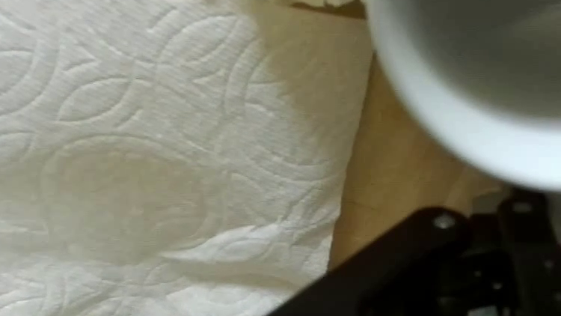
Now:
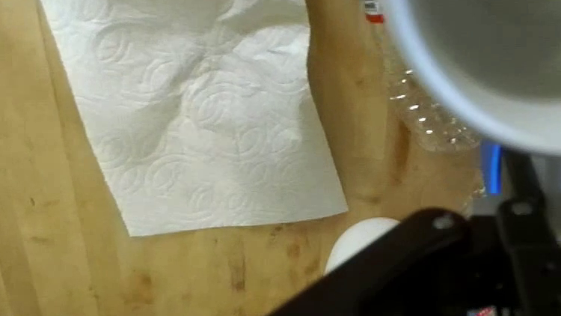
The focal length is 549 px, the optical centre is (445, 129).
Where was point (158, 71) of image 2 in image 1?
[10, 309]
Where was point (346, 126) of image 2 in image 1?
out of view
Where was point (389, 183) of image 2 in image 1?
out of view
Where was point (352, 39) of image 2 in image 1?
out of view
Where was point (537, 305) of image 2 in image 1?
on the gripper
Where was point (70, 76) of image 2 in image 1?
out of view
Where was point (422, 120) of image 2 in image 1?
out of view
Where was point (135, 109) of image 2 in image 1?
out of view
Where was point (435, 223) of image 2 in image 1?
on the gripper
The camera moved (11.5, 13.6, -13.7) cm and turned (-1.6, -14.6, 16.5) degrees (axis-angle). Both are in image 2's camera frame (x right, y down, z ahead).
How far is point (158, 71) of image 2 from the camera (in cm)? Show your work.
Match in image 1: (10, 309)
Lens distortion: small
Without the rotation = (10, 309) rotated by (1.6, 14.6, -16.5) degrees = (258, 351)
Parallax in y = 351 − 71 = 280 px
Pixels from centre = 351 − 129 = 222 px
Depth = (focal length × move down − pixels from centre × move ahead) / parallax = (549 × 13.6 − 222 × (-13.7)) / 280 = (7466.4 − (-3041.4)) / 280 = 10507.8 / 280 = 37.5 cm
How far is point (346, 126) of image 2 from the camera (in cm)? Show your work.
Match in image 1: out of view, so can't triangulate
Estimated depth ≈ 40.9 cm
